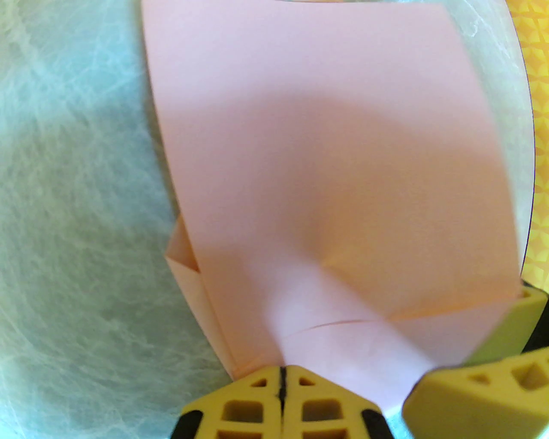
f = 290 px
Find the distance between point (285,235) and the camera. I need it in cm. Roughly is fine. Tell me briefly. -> The z-distance from the camera to point (285,235) is 7cm.
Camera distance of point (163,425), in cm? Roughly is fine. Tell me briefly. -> Point (163,425) sits 7cm from the camera.
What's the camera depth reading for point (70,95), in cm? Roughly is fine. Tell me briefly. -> Point (70,95) appears at a camera distance of 4cm.
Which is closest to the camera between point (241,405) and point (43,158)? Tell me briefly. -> Comparing how far point (241,405) and point (43,158) are from the camera, the nearer is point (43,158).
